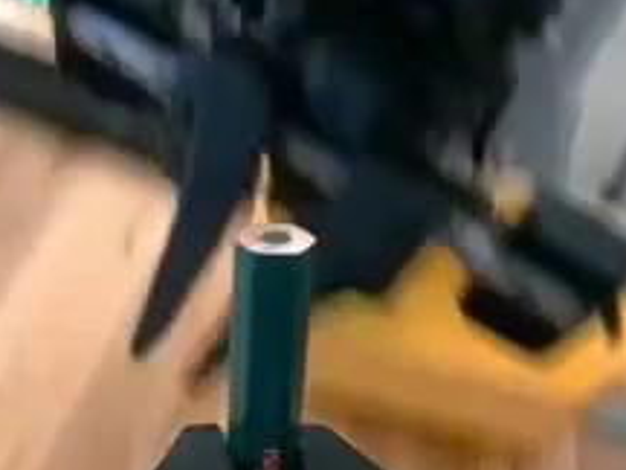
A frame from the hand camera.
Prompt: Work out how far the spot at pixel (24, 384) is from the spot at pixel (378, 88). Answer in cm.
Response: Approximately 23.5cm.

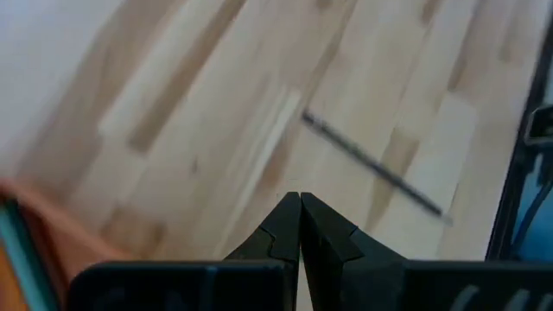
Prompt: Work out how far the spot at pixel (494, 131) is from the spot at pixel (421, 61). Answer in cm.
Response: Approximately 10.9cm.

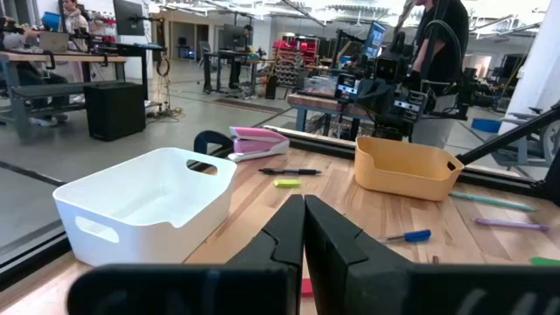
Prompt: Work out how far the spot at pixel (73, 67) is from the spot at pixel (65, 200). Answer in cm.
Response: Approximately 391.4cm.

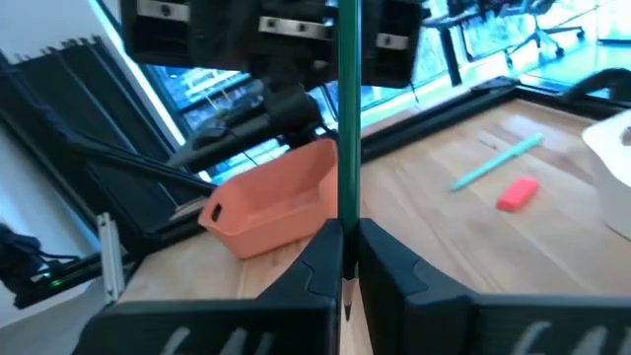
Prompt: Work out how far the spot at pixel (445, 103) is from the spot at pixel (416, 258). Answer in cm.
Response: Approximately 58.6cm.

